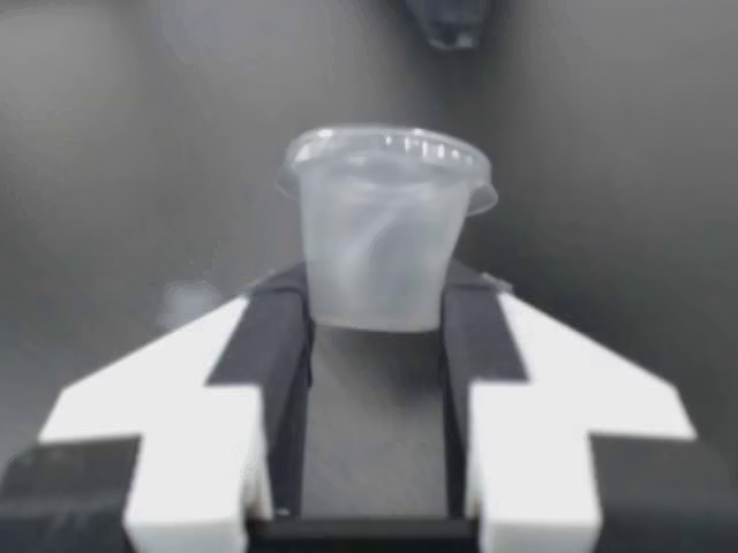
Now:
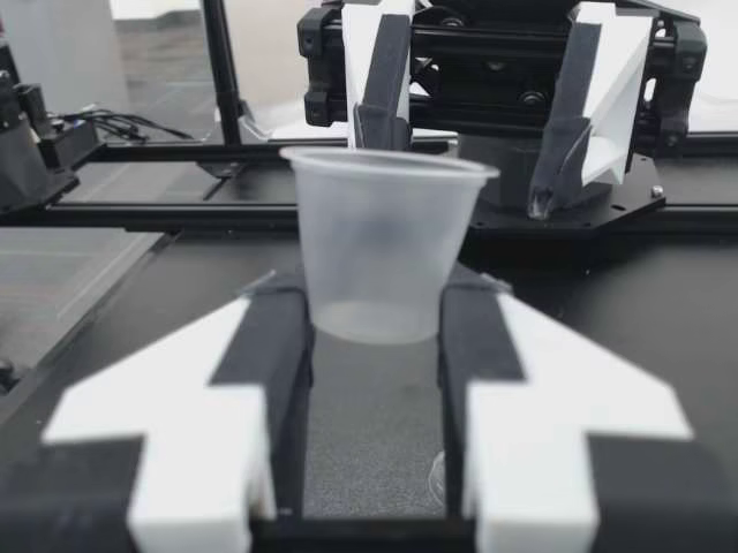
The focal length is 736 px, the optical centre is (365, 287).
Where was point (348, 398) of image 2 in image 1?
[246, 153]
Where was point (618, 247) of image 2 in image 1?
out of view
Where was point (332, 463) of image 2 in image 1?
[233, 229]
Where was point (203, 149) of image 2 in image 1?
out of view
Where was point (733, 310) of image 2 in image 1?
out of view
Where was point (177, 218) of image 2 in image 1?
out of view
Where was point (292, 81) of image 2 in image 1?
out of view
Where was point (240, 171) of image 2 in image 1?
out of view
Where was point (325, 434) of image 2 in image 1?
[222, 198]
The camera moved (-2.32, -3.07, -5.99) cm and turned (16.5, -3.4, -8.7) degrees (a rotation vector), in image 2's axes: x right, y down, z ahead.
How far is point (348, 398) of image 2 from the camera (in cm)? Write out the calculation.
Same point in image 1: (246, 153)
Lens distortion: small
Corrected for the turn = (246, 153) rotated by (-16.5, 3.4, 8.7) degrees = (297, 353)
Disparity in x = 297 - 348 = -51 px
Pixels from centre = 297 - 365 = -68 px
Depth = (focal length * move right - pixels from centre * move ahead) / disparity = (736 * (-2.32) - (-68) * (-5.99)) / (-51) = (-1707.52 - 407.32) / (-51) = -2114.84 / (-51) = 41.5 cm
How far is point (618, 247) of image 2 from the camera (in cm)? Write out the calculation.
Same point in image 1: out of view, so can't triangulate
Depth by eye ≈ 53.0 cm
